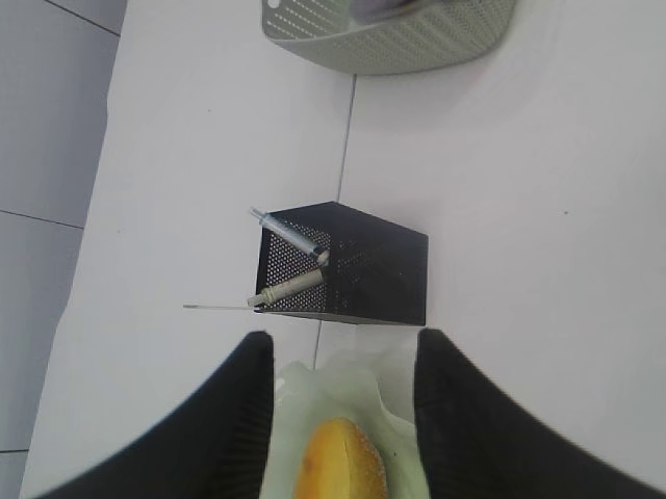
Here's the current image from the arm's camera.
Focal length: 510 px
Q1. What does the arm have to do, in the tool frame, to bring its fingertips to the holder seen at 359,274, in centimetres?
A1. 1.4 centimetres to the right; 7.2 centimetres down; 19.8 centimetres forward.

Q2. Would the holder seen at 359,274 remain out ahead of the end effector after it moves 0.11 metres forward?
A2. Yes.

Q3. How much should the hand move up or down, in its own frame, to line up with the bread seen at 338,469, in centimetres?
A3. 19.5 centimetres down.

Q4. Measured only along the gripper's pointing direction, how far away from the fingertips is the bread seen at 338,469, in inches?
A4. 6.3 inches.

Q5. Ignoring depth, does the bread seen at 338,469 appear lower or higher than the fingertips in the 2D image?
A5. Lower.

